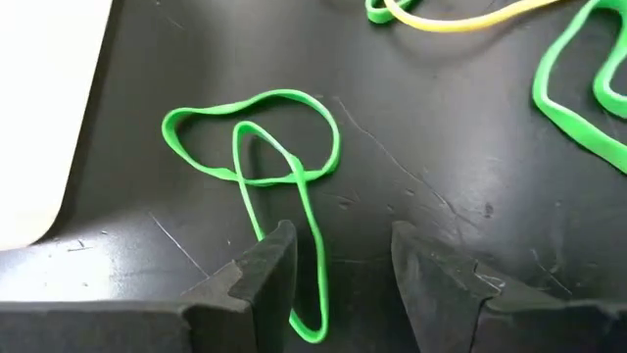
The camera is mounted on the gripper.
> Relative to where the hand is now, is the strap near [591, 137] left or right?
right
